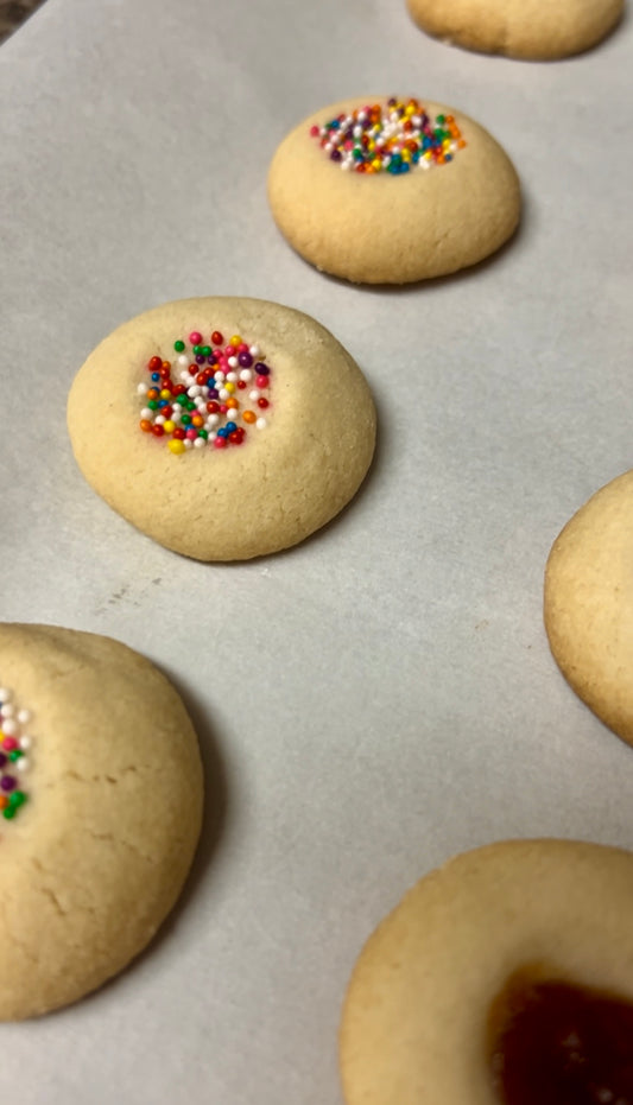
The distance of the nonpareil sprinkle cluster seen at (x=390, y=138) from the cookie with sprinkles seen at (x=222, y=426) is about 6 cm.
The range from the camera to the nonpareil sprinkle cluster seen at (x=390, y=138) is 20 cm.
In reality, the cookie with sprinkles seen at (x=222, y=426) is 5 cm wide.
